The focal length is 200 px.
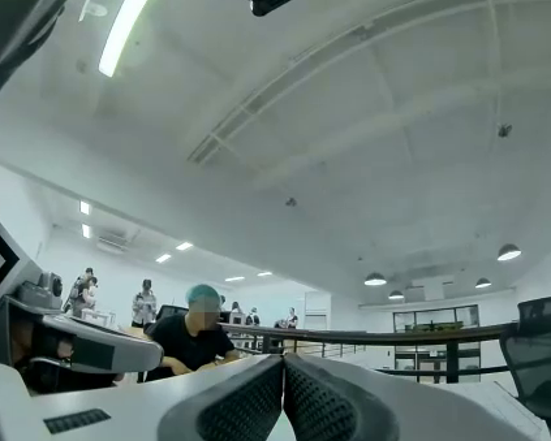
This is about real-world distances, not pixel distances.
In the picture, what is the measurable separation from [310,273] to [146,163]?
4059mm

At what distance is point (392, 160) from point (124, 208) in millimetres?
3987

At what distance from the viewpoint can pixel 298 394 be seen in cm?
7.8

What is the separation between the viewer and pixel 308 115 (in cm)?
261.2

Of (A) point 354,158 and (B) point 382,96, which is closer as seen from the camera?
(B) point 382,96

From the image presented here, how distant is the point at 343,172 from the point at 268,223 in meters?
1.771

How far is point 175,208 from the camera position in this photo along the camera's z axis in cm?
283.4

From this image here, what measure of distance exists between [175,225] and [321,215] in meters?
2.811

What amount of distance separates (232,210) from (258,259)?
1.067 meters

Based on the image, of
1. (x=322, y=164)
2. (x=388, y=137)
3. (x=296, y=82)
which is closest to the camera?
(x=296, y=82)

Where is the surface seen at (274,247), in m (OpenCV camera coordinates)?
(-0.031, 0.567, 4.074)

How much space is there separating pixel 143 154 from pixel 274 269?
3.092 metres

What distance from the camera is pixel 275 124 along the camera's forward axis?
2.767 meters

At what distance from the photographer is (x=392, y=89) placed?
2133 millimetres

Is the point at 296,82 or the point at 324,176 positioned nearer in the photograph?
the point at 296,82

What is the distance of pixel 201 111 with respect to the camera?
2.340 metres

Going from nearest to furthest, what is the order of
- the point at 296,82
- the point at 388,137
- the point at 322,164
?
the point at 296,82 → the point at 388,137 → the point at 322,164

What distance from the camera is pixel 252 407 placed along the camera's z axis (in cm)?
6.7

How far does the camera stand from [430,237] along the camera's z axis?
408.4cm

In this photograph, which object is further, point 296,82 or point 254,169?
point 254,169

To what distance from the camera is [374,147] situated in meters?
2.815

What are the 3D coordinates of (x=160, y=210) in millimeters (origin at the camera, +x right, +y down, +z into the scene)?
(-1650, -192, 2668)

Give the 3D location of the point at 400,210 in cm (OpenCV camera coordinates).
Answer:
(257.0, -29.0, 368.7)
